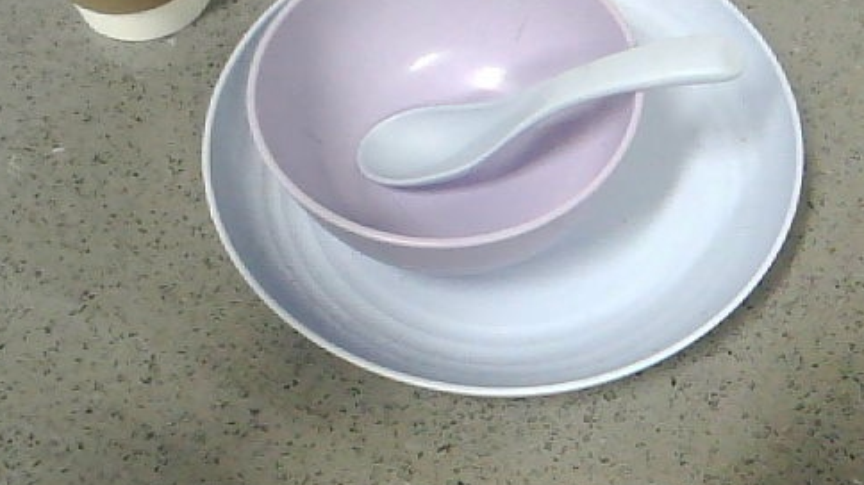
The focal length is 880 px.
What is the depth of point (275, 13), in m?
0.362
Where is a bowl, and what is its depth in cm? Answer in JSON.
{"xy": [377, 41], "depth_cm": 34.9}
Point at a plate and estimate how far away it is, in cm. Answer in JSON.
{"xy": [682, 232], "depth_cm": 34.5}
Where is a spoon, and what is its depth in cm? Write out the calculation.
Pixel: (420, 145)
Edges: (357, 164), (741, 59)
Apparent size = √((741 − 357)² + (164 − 59)²) = 398 px
Physical size ≈ 15.3 cm
Distance from the camera = focal length × physical size / apparent size = 880 × 15.3 / 398 = 33.8 cm
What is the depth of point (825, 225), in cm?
35.5
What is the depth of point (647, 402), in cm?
32.0
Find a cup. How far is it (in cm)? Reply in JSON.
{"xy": [131, 2], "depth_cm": 37.5}
